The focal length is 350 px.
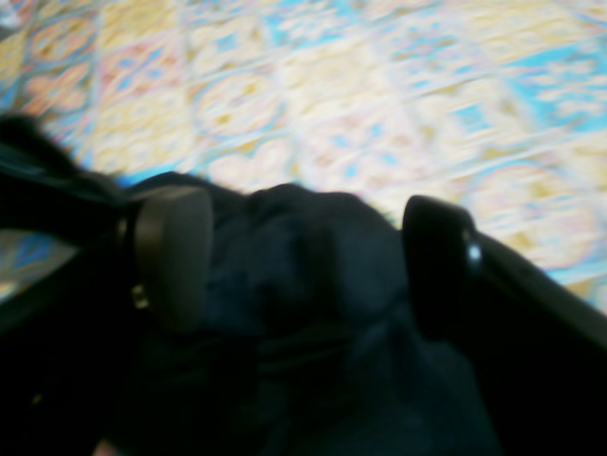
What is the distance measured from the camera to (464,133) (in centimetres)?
26.7

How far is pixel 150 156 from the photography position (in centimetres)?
29.1

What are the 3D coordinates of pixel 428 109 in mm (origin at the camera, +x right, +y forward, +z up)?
(101, 280, 95)

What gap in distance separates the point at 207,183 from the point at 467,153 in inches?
7.86

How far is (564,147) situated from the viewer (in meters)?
0.252

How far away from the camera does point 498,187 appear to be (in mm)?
245

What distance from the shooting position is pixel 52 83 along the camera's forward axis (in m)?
0.344

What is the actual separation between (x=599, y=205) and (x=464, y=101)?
0.121 m

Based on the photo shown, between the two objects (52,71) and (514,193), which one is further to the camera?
(52,71)

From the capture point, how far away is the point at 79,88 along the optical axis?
33.7cm

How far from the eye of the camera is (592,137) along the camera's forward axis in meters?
0.253

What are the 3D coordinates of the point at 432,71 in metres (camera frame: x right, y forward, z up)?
(0.110, 0.297, 0.133)

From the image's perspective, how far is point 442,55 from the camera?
30.3cm

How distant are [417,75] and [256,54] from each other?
15.0 centimetres

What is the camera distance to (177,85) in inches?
12.72

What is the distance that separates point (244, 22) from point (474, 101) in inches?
9.32

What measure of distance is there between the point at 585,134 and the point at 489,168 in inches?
3.05

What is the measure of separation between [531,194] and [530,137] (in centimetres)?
5.0

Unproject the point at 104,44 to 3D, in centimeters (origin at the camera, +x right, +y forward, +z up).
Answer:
(-21.0, 36.2, 19.4)

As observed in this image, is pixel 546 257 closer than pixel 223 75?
Yes

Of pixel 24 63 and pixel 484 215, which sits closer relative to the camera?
pixel 484 215
